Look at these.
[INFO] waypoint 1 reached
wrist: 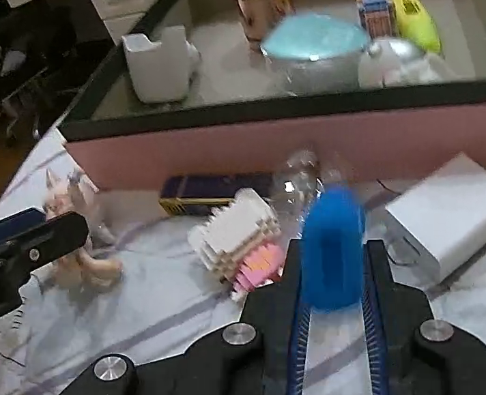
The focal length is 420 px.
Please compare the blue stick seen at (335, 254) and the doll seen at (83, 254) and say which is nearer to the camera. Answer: the blue stick
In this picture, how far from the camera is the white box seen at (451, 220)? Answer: 16.2 cm
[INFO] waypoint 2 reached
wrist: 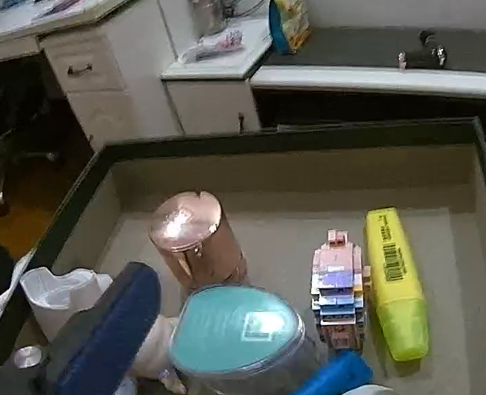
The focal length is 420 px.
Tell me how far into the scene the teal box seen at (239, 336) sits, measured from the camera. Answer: 19.6 cm
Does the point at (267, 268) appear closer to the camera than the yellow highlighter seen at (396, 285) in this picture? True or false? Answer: false
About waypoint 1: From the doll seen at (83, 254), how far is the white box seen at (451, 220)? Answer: 18.8 cm
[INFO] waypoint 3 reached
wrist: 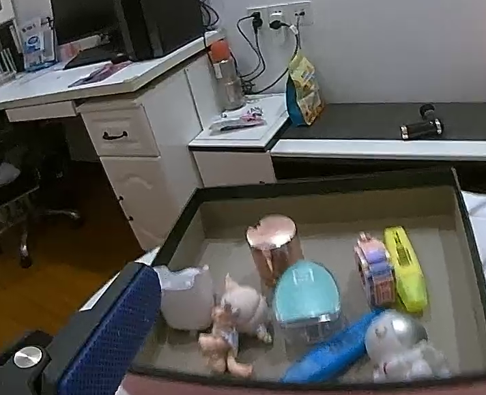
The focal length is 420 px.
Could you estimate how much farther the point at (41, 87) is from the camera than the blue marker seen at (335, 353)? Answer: 126.7 cm
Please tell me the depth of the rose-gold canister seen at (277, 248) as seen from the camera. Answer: 36.4 cm
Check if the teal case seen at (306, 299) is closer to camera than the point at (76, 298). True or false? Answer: true
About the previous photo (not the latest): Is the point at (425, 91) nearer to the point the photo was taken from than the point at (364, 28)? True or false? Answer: true
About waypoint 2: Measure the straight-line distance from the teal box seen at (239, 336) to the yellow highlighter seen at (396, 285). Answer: 8.7 cm
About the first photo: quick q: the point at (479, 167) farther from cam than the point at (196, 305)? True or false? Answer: false
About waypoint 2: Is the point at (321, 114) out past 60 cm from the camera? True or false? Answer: true
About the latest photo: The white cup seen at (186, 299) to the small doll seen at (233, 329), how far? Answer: 4.9 cm
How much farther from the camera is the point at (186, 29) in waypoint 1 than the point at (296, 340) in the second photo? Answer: 20.6 cm
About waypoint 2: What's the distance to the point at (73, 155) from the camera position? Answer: 191.8 cm
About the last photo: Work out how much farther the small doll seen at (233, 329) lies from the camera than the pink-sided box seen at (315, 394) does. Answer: 8.6 cm
